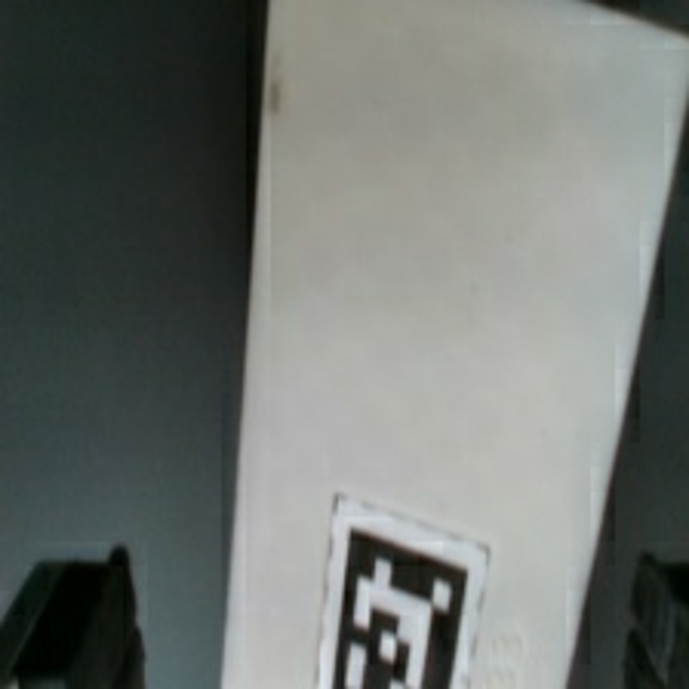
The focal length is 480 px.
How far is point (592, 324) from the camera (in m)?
0.07
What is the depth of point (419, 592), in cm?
8.3
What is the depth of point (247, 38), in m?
0.10
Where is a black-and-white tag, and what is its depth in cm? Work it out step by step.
Location: (404, 604)
Edge pixels: (326, 592), (479, 607)
Span in the image = sqrt((479 - 326)^2 + (607 - 592)^2) = 154 px
True span ≈ 2.6 cm
Depth = focal length * true span / span in the image = 480 * 2.6 / 154 = 8.1 cm
